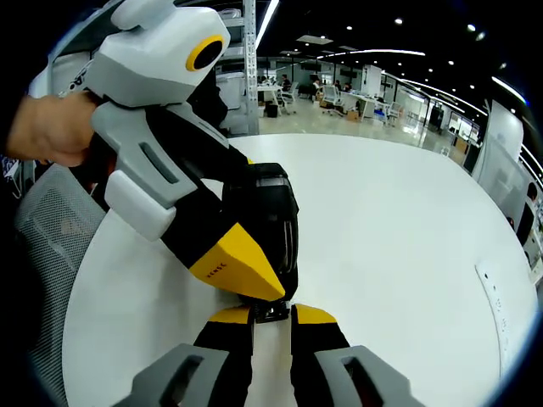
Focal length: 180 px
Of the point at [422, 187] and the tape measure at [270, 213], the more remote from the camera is the point at [422, 187].
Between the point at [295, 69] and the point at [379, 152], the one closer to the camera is the point at [379, 152].
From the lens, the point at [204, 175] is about 146 mm away.
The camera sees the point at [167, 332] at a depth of 107 mm.
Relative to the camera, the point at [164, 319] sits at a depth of 115 mm.
